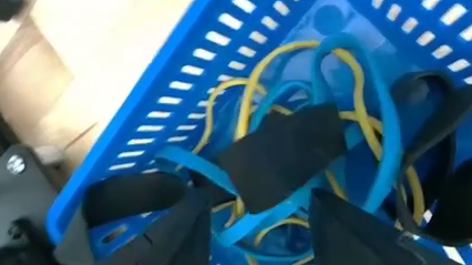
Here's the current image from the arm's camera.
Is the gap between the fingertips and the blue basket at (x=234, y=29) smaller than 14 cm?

Yes.

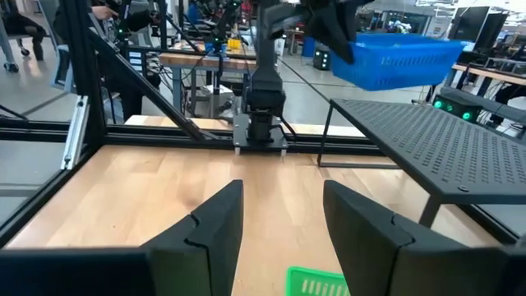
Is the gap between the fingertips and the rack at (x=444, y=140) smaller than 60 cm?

Yes.

